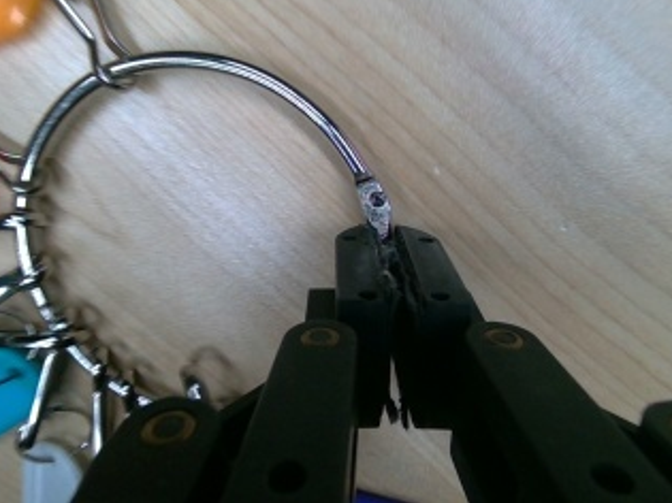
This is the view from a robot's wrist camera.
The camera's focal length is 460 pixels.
camera to the point at 90,250 distance pls
Write numbers in words.
Answer:
Eleven centimetres
Estimate how far the point at 502,47 lies from the point at 365,197 in the physical scene. Write numbers in words.
Answer:
Four centimetres
More than 5.1 centimetres between the camera and the point at 195,350?
Answer:
Yep
What's the distance between the point at 432,107 and the point at 195,350? Write numbers in words.
Answer:
Eight centimetres
What's the depth to the point at 432,107? Write numbers in words.
Answer:
Ten centimetres
please estimate depth for the point at 272,239
Write numbers in words.
Answer:
Eleven centimetres
